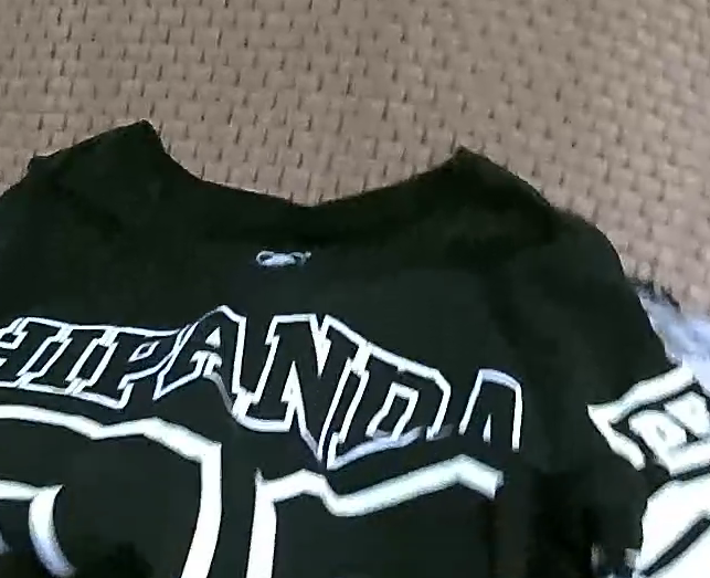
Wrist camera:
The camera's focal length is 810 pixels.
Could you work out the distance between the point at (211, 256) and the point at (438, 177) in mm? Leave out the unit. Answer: 145
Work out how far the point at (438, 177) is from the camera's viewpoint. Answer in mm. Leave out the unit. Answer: 506
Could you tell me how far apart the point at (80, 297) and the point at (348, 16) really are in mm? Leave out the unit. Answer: 229
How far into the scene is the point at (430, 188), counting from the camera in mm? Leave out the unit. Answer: 508
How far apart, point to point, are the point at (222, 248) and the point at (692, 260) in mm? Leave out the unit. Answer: 284
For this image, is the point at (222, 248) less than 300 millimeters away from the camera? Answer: no
